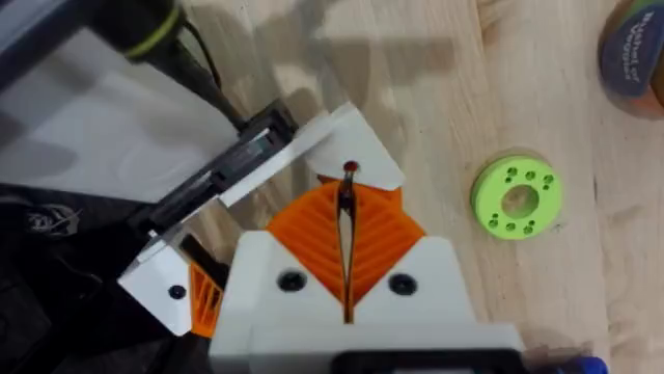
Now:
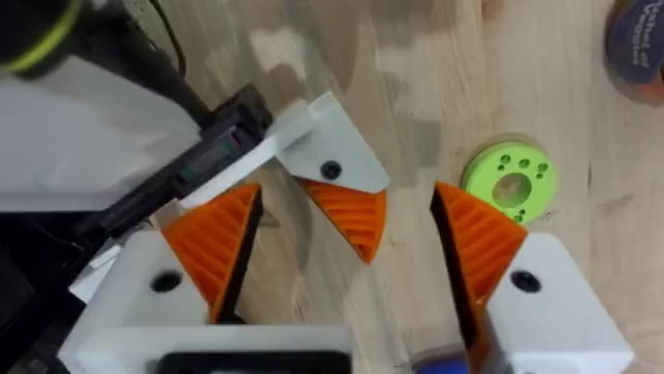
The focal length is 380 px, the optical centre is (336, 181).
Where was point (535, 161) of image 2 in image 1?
[541, 173]
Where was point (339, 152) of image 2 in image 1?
[358, 152]
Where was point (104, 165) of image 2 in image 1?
[164, 160]
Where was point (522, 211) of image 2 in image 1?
[531, 222]
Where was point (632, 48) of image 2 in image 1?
[623, 65]
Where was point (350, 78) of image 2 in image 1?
[363, 100]
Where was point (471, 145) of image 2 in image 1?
[479, 160]
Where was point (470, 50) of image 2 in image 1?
[473, 72]
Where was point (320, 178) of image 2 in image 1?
[341, 175]
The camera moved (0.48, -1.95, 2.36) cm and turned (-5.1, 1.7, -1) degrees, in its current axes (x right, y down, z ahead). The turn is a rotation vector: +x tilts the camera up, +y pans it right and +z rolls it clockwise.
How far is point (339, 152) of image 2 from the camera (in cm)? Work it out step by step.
Same point in image 1: (358, 152)
Lens distortion: small
Without the rotation = (358, 152) rotated by (5.1, -1.7, 1) degrees = (348, 118)
Parallax in y = 118 − 152 = -34 px
Pixels from centre = 118 − 181 = -63 px
Depth = (focal length × move down − pixels from centre × move ahead) ÷ parallax = (380 × (-1.95) − (-63) × 2.36) ÷ (-34) = (-741 − (-148.68)) ÷ (-34) = -592.32 ÷ (-34) = 17.4 cm
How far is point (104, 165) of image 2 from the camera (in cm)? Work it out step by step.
Same point in image 1: (164, 160)
Lens distortion: small
Without the rotation = (164, 160) rotated by (5.1, -1.7, 1) degrees = (149, 122)
Parallax in x = 149 − 104 = 45 px
Pixels from centre = 149 − 336 = -187 px
Depth = (focal length × move right − pixels from centre × move ahead) ÷ parallax = (380 × 0.48 − (-187) × 2.36) ÷ 45 = (182.4 − (-441.32)) ÷ 45 = 623.72 ÷ 45 = 13.9 cm
